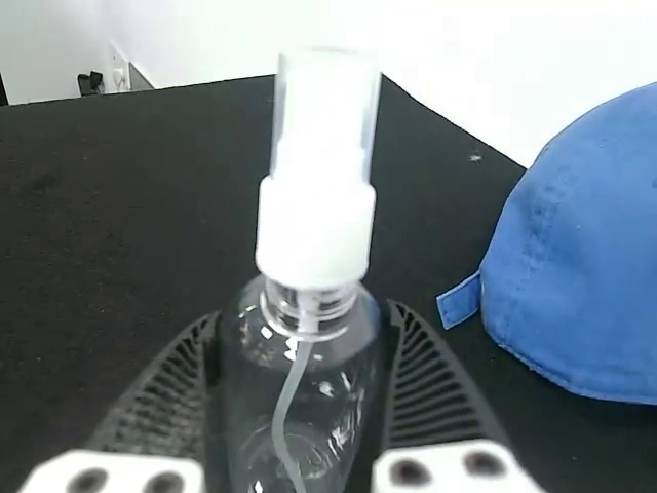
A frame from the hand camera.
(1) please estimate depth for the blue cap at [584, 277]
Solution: The blue cap at [584, 277] sits about 18.3 centimetres away.
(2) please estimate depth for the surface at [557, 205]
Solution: The surface at [557, 205] sits about 19.4 centimetres away.
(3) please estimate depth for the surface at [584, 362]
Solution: The surface at [584, 362] sits about 18.4 centimetres away.
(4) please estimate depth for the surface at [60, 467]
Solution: The surface at [60, 467] sits about 7.4 centimetres away.
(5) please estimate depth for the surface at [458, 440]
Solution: The surface at [458, 440] sits about 8.5 centimetres away.
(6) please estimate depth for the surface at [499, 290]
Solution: The surface at [499, 290] sits about 21.2 centimetres away.
